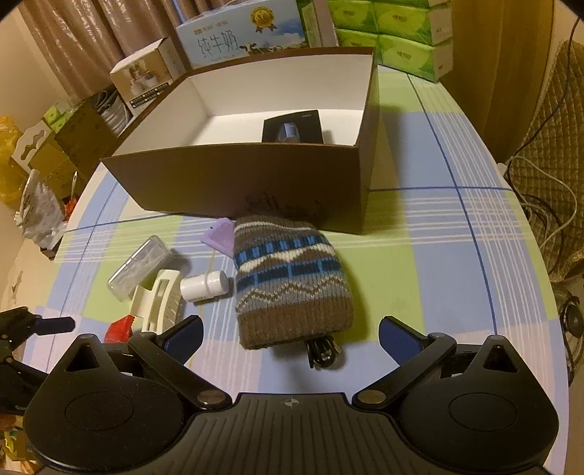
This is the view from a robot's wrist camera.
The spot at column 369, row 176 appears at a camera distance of 28.3 cm.
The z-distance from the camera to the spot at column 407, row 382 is 6.2 cm.
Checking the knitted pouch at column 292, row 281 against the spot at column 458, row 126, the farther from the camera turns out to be the spot at column 458, row 126.
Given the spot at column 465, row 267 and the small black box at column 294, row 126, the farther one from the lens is the small black box at column 294, row 126.
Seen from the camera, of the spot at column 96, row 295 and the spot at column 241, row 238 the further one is the spot at column 96, row 295.
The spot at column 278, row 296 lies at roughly 20.5 cm from the camera.
